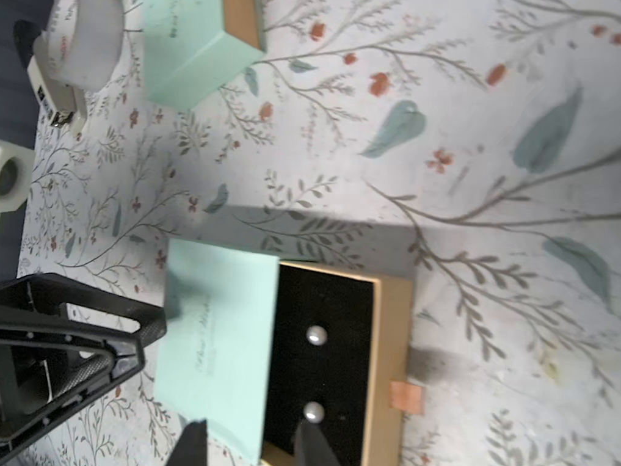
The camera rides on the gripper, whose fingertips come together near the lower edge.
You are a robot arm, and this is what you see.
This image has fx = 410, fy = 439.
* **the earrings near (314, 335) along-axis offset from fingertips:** 81 millimetres.
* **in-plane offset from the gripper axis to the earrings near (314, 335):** Right 26 millimetres, down 42 millimetres.
